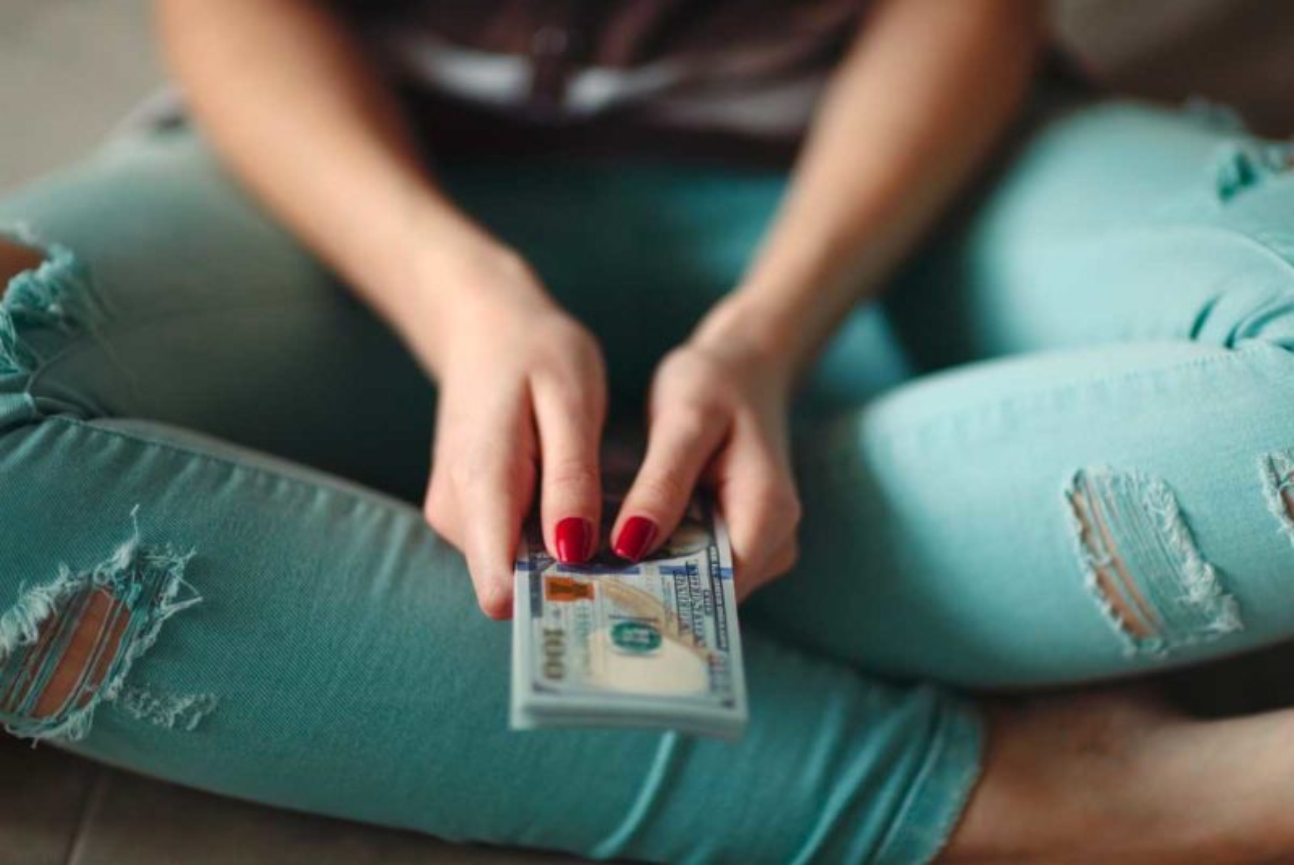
**How far off is the banknote at 630,631 from whoever took this picture?
a) 84 cm
b) 54 cm
c) 132 cm
d) 35 cm**
b) 54 cm

**Determine the physical width of the banknote at 630,631.
a) 1 cm
b) 2 cm
c) 7 cm
d) 4 cm**
c) 7 cm

